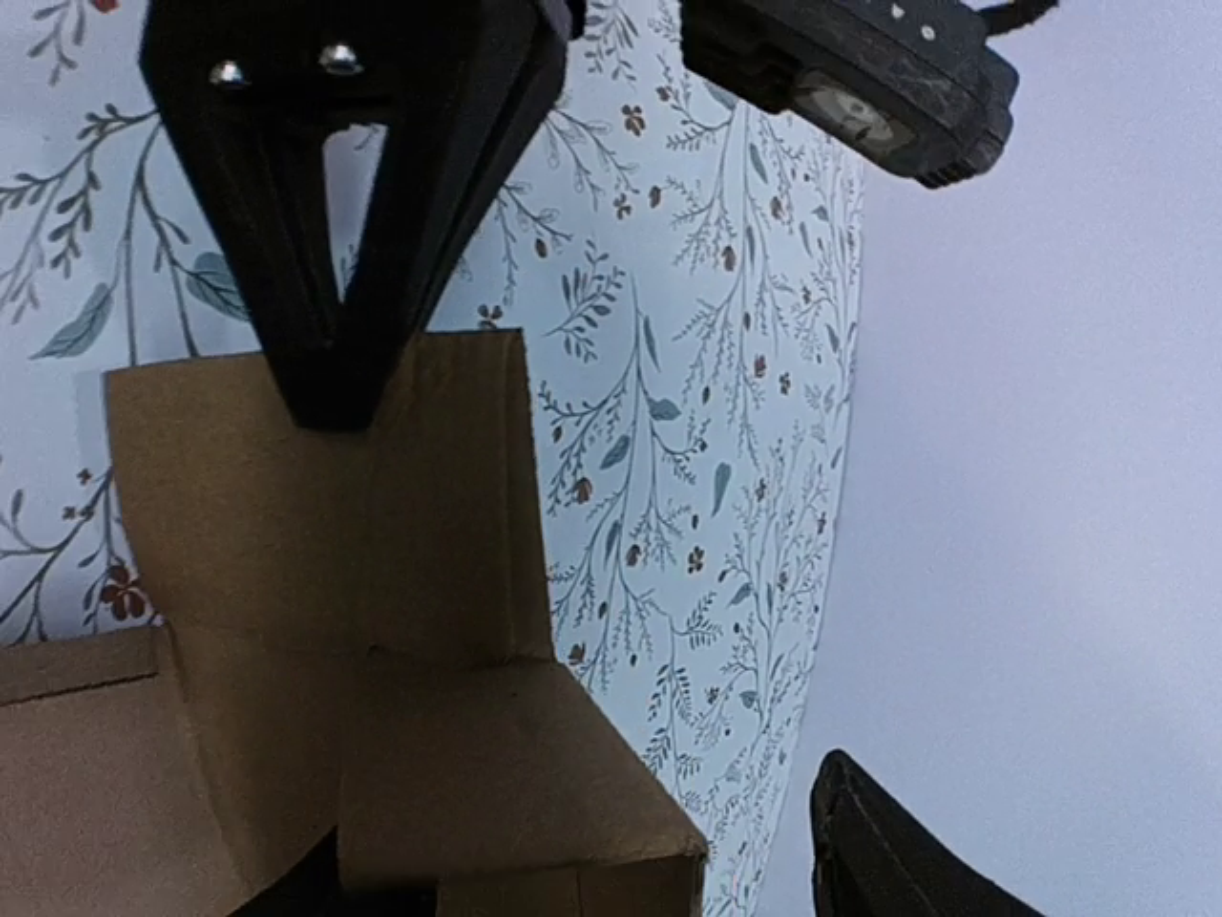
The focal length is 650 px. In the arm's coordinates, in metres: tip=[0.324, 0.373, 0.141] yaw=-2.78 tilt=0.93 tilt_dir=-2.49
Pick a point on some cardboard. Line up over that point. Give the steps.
Cardboard: at (384, 677)
Spot straight below the gripper: (263, 584)
Gap right in the picture ≈ -0.009 m, ignoring height (the point only appears right of the landing spot because of the viewpoint)
Gap up in the picture ≈ 0.005 m, ignoring height (the point only appears below the landing spot because of the viewpoint)
Picture right, in the arm's axes = (cos(yaw), sin(yaw)) = (cos(-2.78), sin(-2.78)) = (-0.935, -0.354)
Picture up, in the arm's axes = (-sin(yaw), cos(yaw)) = (0.354, -0.935)
Move = gap right * picture right + gap up * picture up = -0.009 * (-0.935, -0.354) + 0.005 * (0.354, -0.935) = (0.010, -0.001) m
Goal = tip + move = (0.324, 0.373) + (0.010, -0.001) = (0.334, 0.372) m
Distance to move = sqrt(0.010^2 + (-0.001)^2) = 0.010 m
Lined up to begin with (within 0.02 m)? 0.010 < 0.02, so yes
